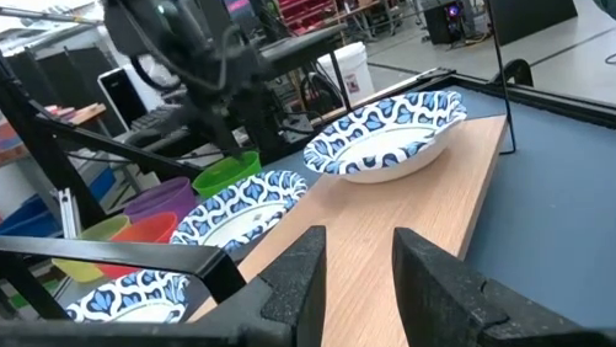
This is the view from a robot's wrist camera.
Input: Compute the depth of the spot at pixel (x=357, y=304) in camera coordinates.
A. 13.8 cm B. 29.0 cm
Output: B
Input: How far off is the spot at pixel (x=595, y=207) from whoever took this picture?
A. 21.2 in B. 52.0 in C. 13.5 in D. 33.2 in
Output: C
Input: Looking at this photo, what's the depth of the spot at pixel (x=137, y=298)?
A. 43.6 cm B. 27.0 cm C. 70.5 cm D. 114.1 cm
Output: A
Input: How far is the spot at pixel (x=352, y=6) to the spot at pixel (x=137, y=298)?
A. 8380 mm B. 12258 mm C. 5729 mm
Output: C
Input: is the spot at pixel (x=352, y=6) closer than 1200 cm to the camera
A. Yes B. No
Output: A
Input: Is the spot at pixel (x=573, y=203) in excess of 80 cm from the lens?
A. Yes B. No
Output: B
